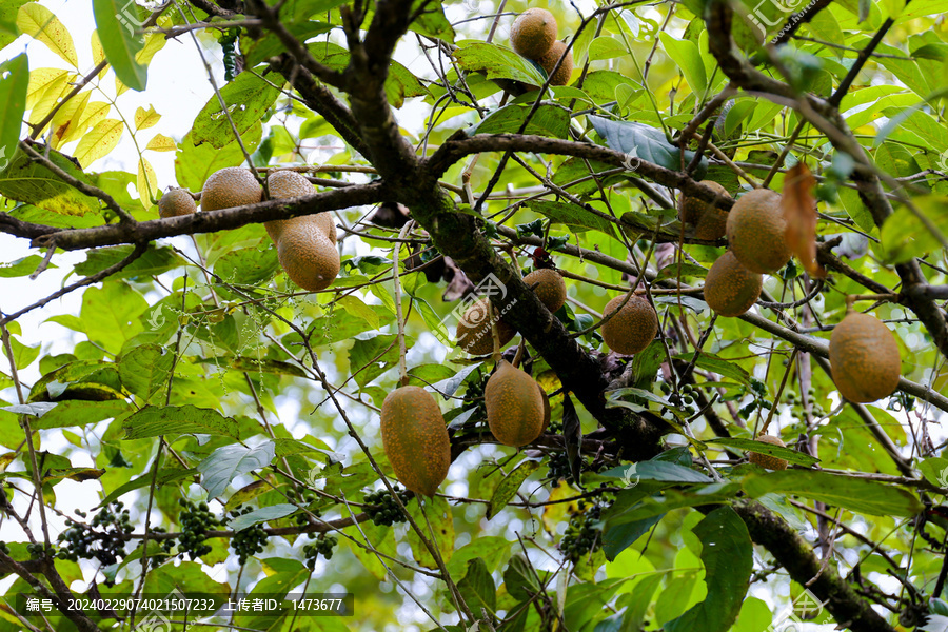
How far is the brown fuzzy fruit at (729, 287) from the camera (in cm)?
151.5
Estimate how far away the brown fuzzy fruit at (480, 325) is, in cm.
166.4
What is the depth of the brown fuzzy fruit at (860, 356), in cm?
143.4
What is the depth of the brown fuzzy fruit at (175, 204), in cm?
161.2
